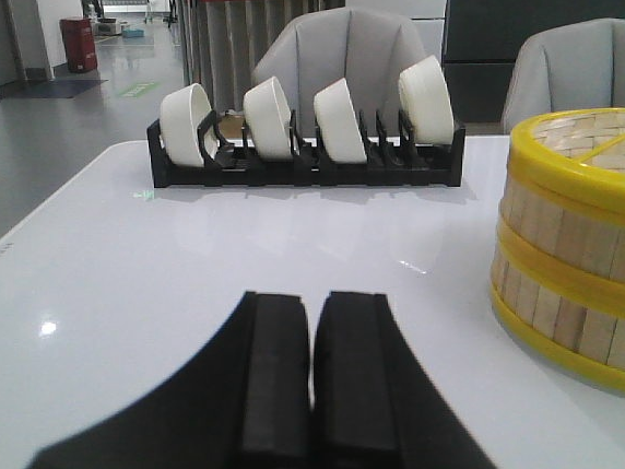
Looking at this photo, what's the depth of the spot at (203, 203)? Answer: Around 65.5 cm
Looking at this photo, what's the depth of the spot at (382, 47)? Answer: Around 143.3 cm
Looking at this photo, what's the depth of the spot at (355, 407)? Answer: Around 8.1 cm
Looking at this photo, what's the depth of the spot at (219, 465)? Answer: Around 6.6 cm
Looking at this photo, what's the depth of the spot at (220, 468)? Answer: Around 6.5 cm
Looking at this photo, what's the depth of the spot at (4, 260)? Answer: Around 53.5 cm
